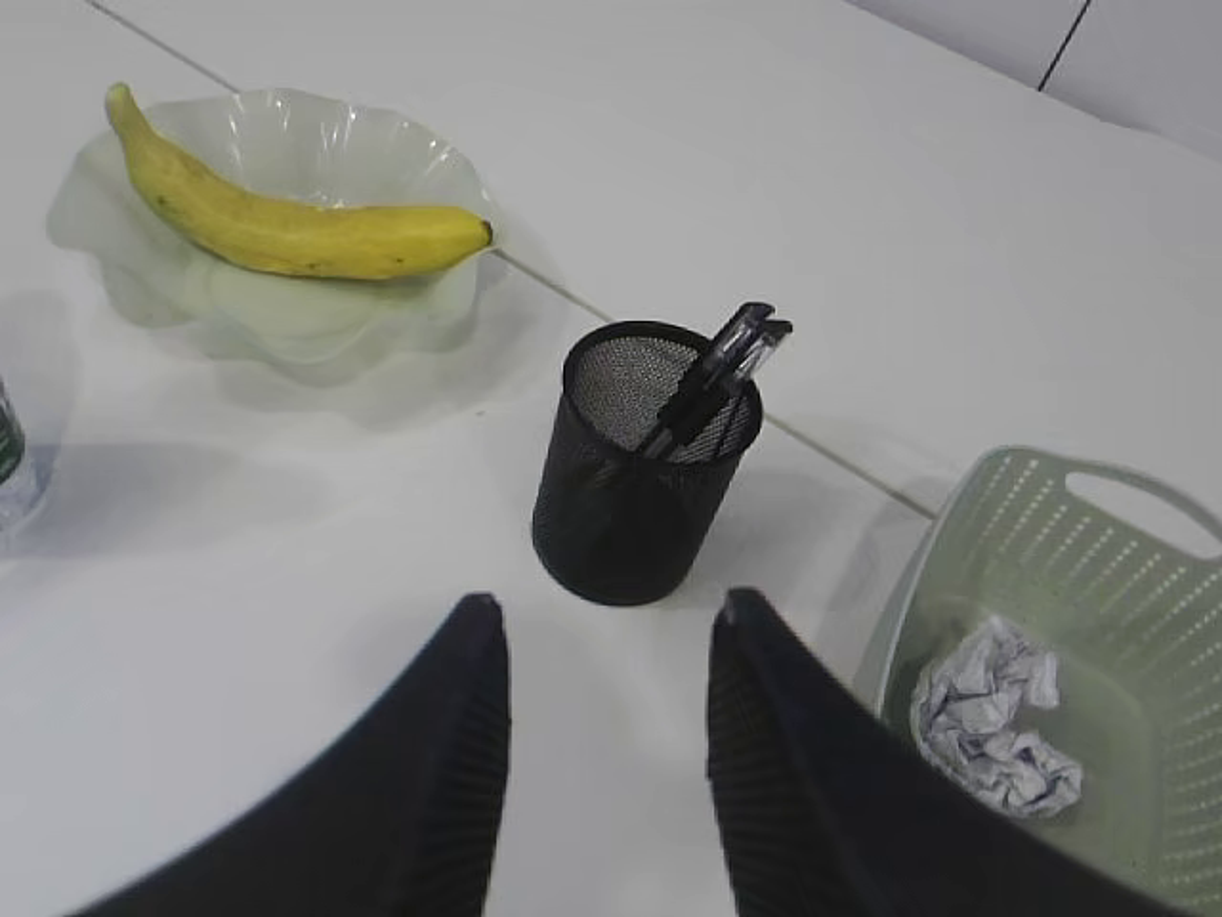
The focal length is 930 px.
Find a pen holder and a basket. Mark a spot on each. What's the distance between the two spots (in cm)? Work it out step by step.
Pen holder: at (621, 524), depth: about 37.8 cm
Basket: at (1127, 606), depth: about 42.7 cm
Offset across the image: about 23.3 cm
Depth offset = 42.7 - 37.8 = 4.9 cm
Straight-line distance = sqrt(offset across the image^2 + depth offset^2) = sqrt(23.3^2 + 4.9^2) = 23.8 cm
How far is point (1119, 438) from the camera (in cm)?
56.6
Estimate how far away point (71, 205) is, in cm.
45.8
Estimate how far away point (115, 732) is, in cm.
34.7
